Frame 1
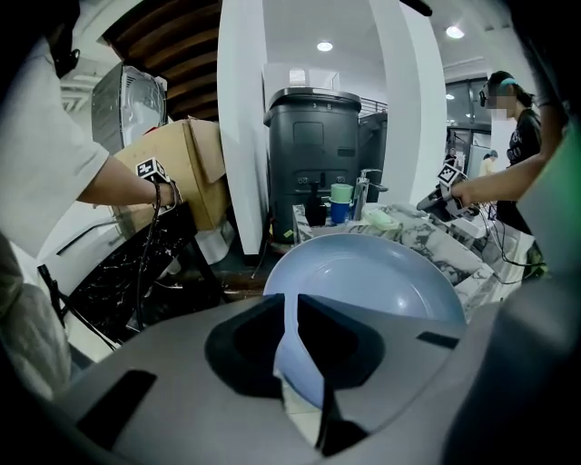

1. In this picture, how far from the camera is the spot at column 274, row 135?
657 millimetres.
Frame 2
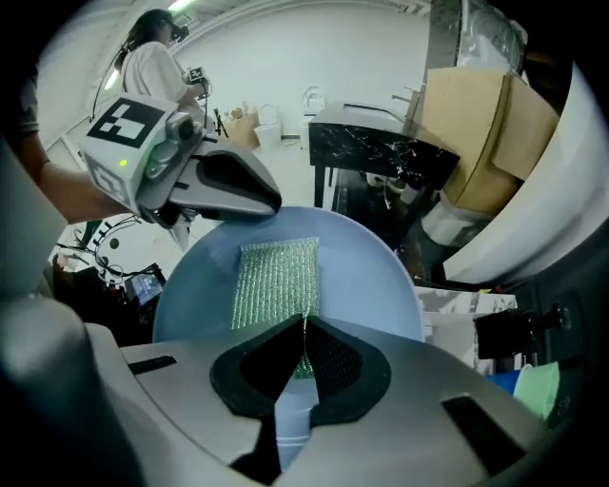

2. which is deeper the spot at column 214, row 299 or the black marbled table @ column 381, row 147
The black marbled table @ column 381, row 147.
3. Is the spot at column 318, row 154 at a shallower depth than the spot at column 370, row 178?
Yep.
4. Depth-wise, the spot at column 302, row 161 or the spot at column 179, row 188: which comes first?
The spot at column 179, row 188.
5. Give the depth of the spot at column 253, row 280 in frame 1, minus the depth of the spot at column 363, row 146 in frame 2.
459 millimetres.
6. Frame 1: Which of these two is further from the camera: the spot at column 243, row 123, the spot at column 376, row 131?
The spot at column 376, row 131.
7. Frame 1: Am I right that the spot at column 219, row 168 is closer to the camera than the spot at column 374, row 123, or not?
Yep.
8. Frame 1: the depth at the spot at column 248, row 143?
700 millimetres.
